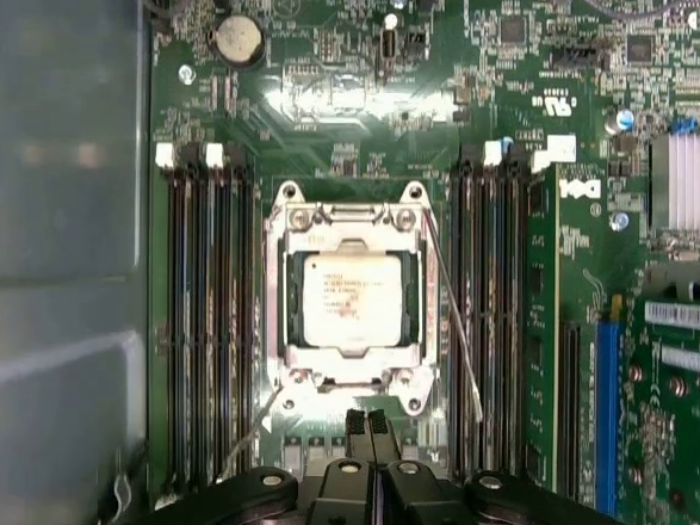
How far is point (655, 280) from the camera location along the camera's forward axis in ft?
0.616

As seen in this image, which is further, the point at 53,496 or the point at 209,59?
the point at 209,59

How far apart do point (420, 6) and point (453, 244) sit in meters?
0.107

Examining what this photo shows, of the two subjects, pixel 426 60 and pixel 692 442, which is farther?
pixel 426 60

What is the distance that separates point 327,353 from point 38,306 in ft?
0.362

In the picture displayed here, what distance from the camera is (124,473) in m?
0.192

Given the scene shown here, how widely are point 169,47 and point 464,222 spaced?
155 millimetres

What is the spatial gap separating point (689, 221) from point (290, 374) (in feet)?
0.618

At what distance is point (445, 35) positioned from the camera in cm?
21.8

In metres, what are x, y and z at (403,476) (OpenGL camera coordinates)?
(0.013, -0.051, -0.110)

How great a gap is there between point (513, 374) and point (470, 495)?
118mm

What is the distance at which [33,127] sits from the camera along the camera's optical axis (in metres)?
0.136

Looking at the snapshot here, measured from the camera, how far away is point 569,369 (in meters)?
0.207

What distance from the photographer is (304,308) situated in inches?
8.07

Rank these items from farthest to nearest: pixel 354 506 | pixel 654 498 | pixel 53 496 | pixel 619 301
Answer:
pixel 619 301 > pixel 654 498 > pixel 53 496 > pixel 354 506

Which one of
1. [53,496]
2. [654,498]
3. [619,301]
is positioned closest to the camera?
[53,496]

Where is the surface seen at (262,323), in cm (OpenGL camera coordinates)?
(-3.9, -2.8, -21.1)

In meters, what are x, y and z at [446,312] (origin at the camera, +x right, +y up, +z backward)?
(0.043, -0.022, -0.213)

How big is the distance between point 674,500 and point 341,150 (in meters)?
0.189

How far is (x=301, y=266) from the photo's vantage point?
8.20 inches

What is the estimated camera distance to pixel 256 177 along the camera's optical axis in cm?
21.4

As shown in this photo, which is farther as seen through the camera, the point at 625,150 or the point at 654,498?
the point at 625,150

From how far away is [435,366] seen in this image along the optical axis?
21.3 cm
